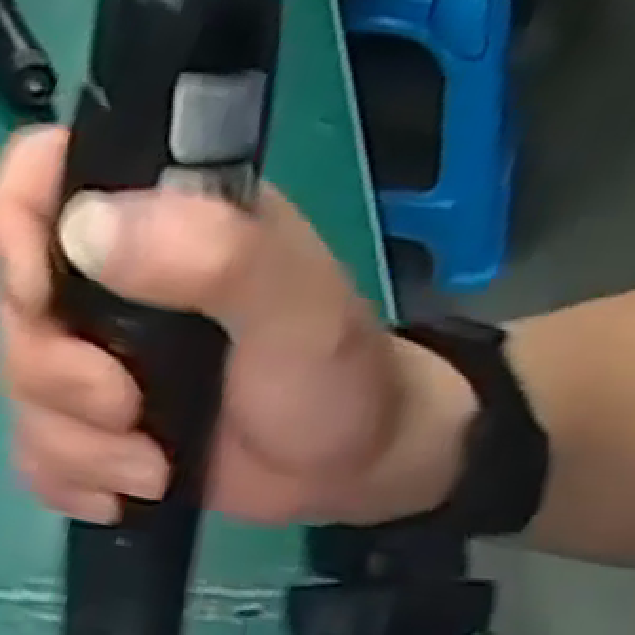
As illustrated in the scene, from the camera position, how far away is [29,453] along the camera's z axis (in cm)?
28.9

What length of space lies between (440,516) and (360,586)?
2.9 cm

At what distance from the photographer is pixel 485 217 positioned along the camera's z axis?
171.8cm

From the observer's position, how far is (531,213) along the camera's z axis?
1.77 metres

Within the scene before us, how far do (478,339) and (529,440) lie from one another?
0.03 meters

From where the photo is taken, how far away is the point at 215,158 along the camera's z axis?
0.26 m

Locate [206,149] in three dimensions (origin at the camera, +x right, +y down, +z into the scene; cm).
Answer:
(-2.3, -3.4, 25.7)

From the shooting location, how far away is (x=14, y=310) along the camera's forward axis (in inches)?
10.77

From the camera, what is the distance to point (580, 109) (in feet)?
5.81

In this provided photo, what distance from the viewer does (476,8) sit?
1.53 metres

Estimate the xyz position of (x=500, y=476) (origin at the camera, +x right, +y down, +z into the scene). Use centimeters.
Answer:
(4.9, 4.3, 35.4)

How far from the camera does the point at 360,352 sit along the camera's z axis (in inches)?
11.29

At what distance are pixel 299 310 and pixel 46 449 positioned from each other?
0.07 metres

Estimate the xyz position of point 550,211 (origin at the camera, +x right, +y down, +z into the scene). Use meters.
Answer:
(0.314, -0.145, 1.787)

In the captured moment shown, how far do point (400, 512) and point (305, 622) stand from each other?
0.04 m

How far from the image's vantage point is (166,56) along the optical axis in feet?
0.83
